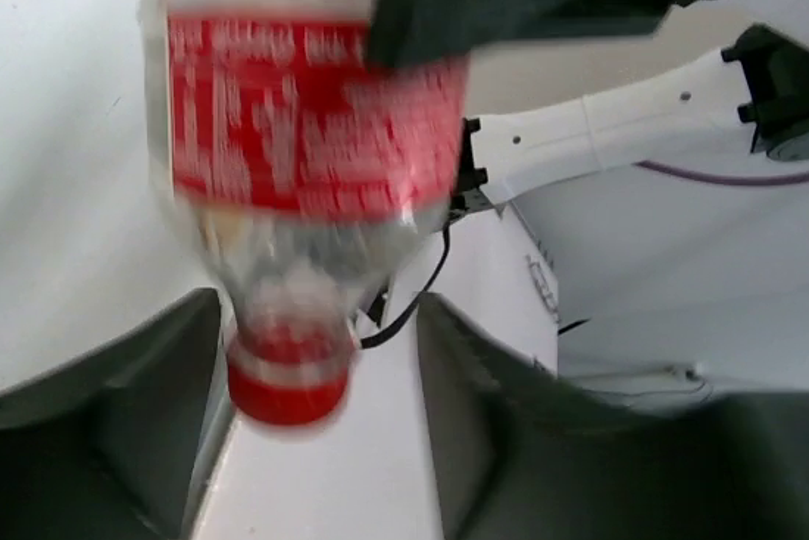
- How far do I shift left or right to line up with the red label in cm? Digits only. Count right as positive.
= +0.6
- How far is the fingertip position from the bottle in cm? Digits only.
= 4.6
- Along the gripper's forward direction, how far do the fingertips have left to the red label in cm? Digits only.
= 0.9
